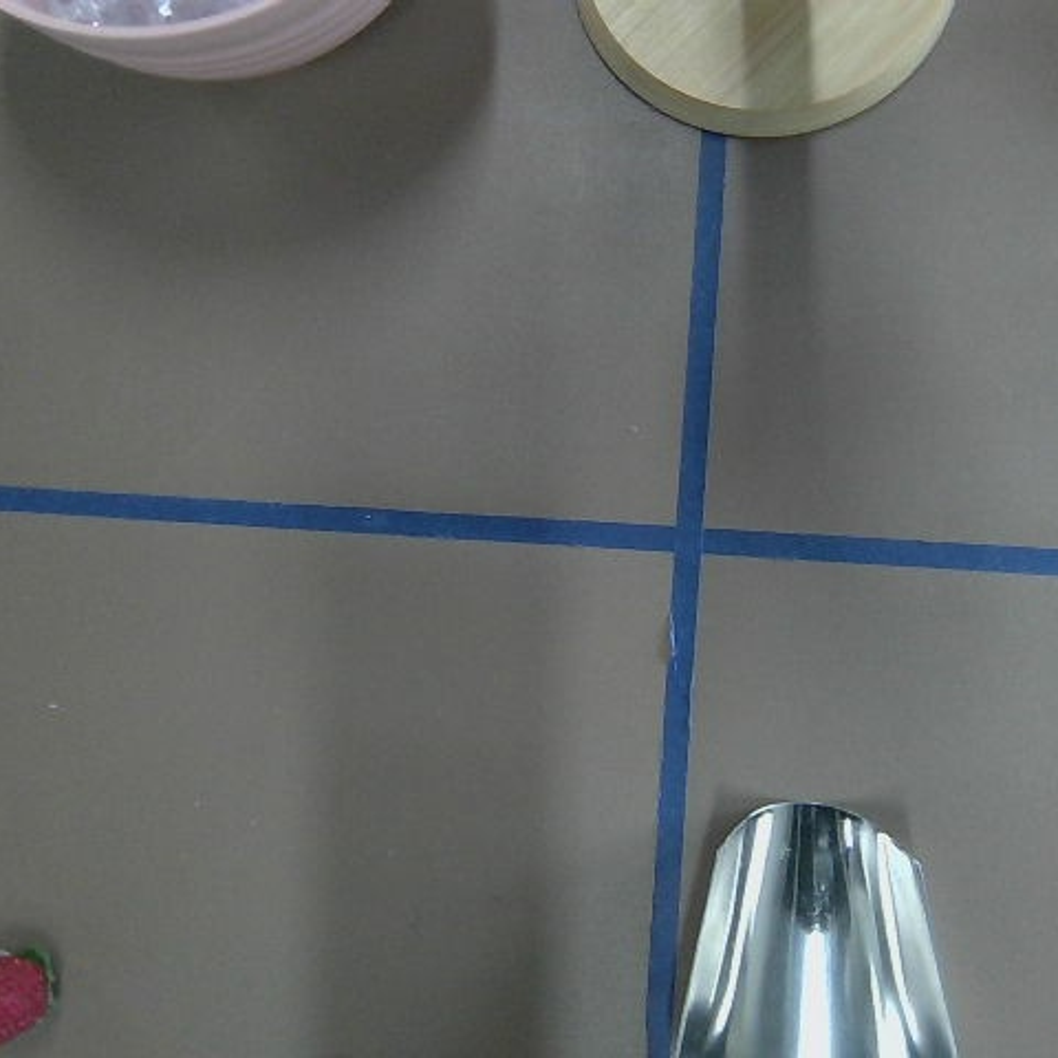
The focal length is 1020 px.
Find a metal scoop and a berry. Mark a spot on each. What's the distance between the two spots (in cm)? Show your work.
Metal scoop: at (814, 953), depth ≈ 36.1 cm
Berry: at (5, 990), depth ≈ 37.0 cm
Difference in the image plane ≈ 29.3 cm
Depth difference = 37.0 − 36.1 = 0.9 cm
Distance = √(difference in the image plane² + depth difference²) = √(29.3² + 0.9²) = 29.3 cm
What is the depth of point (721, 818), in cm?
38.4
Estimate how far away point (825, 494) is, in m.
0.389
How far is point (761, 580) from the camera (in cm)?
38.8
